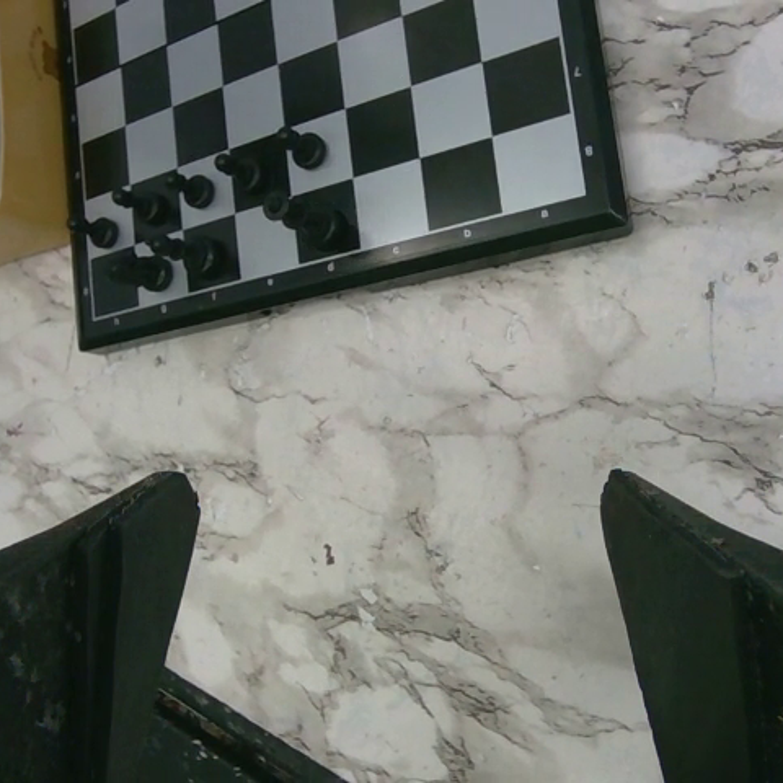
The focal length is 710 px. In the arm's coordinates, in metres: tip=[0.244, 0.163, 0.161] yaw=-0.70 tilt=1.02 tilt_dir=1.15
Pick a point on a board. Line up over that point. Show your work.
Board: pixel (447, 90)
Spot straight below the gripper: (557, 472)
Gap right in the picture ≈ -0.036 m
Gap up in the picture ≈ 0.156 m
Picture right, in the arm's axes = (cos(yaw), sin(yaw)) = (cos(-0.70), sin(-0.70)) = (0.765, -0.644)
Picture up, in the arm's axes = (-sin(yaw), cos(yaw)) = (0.644, 0.765)
Move = gap right × picture right + gap up × picture up = -0.036 × (0.765, -0.644) + 0.156 × (0.644, 0.765) = (0.073, 0.143) m
Goal = tip + move = (0.244, 0.163) + (0.073, 0.143) = (0.317, 0.306) m
Length of the move = √(0.073² + 0.143²) = 0.161 m
Lined up before the move (within 0.02 m)? 0.161 ≥ 0.02, so no
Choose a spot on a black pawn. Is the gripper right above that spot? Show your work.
Black pawn: pixel (307, 147)
Spot straight below the gripper: (557, 472)
Gap right in the picture ≈ -0.101 m
Gap up in the picture ≈ 0.142 m
Picture right, in the arm's axes = (cos(yaw), sin(yaw)) = (cos(-0.70), sin(-0.70)) = (0.765, -0.644)
Picture up, in the arm's axes = (-sin(yaw), cos(yaw)) = (0.644, 0.765)
Move = gap right × picture right + gap up × picture up = -0.101 × (0.765, -0.644) + 0.142 × (0.644, 0.765) = (0.014, 0.174) m
Goal = tip + move = (0.244, 0.163) + (0.014, 0.174) = (0.258, 0.337) m
Length of the move = √(0.014² + 0.174²) = 0.175 m
Lined up (within 0.02 m)? 0.175 ≥ 0.02, so no
